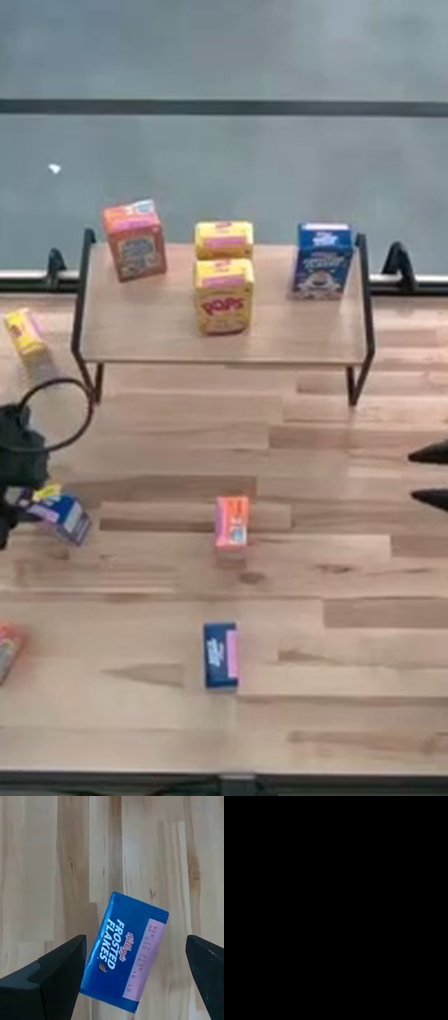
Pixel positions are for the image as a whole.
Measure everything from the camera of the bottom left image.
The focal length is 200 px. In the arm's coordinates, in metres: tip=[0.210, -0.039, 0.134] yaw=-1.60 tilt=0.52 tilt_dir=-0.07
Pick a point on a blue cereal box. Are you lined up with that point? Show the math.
Blue cereal box: at (124, 959)
Going straight down, the gripper lands at: (135, 944)
Gap right in the image ~ -0.008 m
Gap up in the image ~ -0.010 m
Image right, in the arm's axes = (cos(yaw), sin(yaw)) = (cos(-1.60), sin(-1.60)) = (-0.029, -1.000)
Image up, in the arm's axes = (-sin(yaw), cos(yaw)) = (1.000, -0.029)
Move = gap right * image right + gap up * image up = -0.008 * (-0.029, -1.000) + (-0.010) * (1.000, -0.029) = (-0.010, 0.008) m
Target = tip + move = (0.210, -0.039) + (-0.010, 0.008) = (0.200, -0.031) m
Length of the move = sqrt((-0.010)**2 + 0.008**2) = 0.013 m
Lined up (within 0.02 m)? 0.013 < 0.02, so yes
